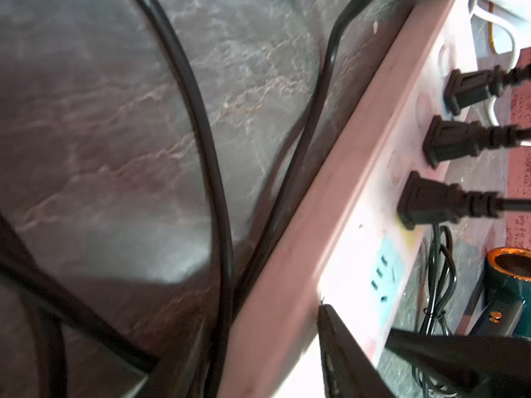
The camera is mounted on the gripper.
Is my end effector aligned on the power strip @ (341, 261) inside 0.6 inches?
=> No.
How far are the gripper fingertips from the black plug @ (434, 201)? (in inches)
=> 3.8 inches.
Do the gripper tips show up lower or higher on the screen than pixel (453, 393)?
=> Higher.
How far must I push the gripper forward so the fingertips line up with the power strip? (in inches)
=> 0.6 inches.
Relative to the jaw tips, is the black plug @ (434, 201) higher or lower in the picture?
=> Higher.
